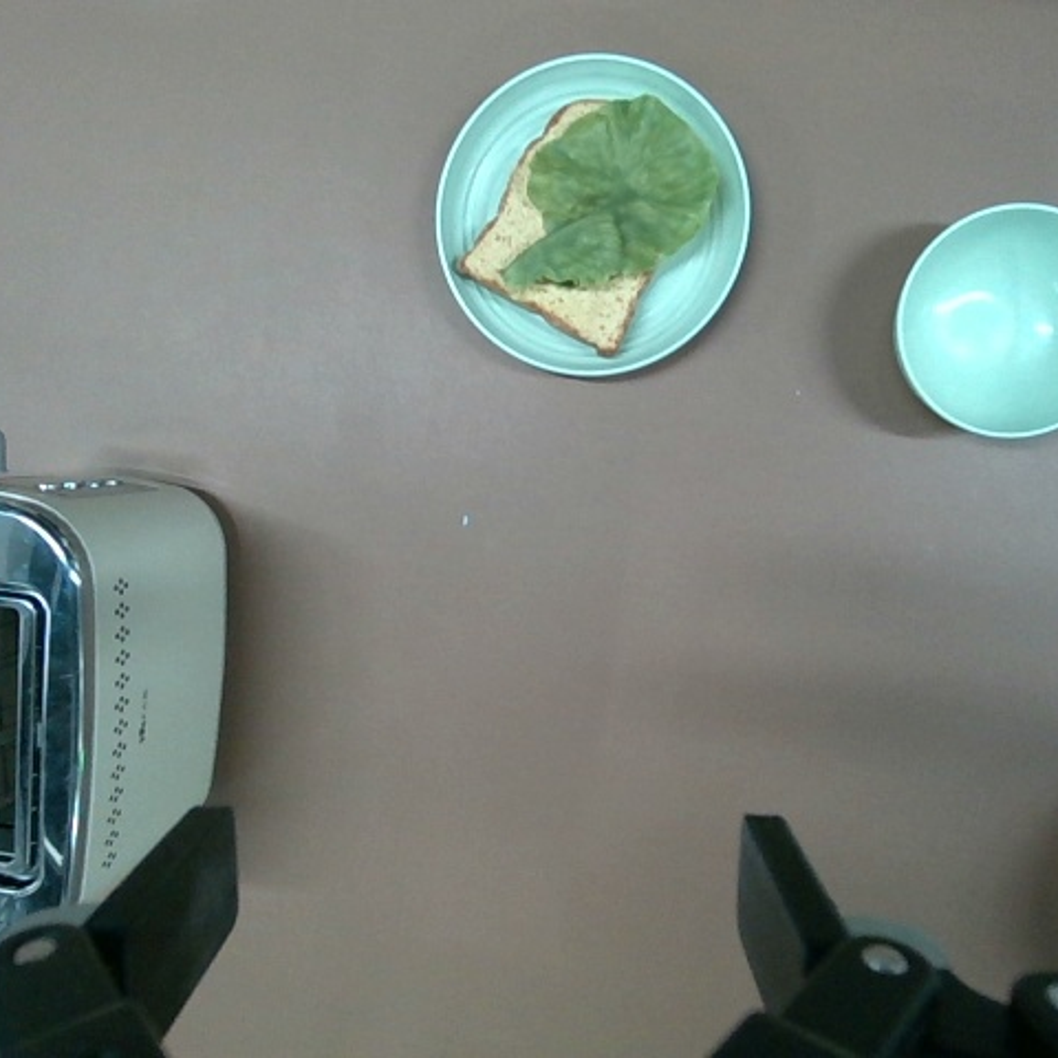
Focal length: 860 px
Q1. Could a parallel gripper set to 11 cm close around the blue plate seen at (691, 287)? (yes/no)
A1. No.

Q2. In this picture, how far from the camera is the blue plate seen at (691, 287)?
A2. I'd estimate 0.554 m.

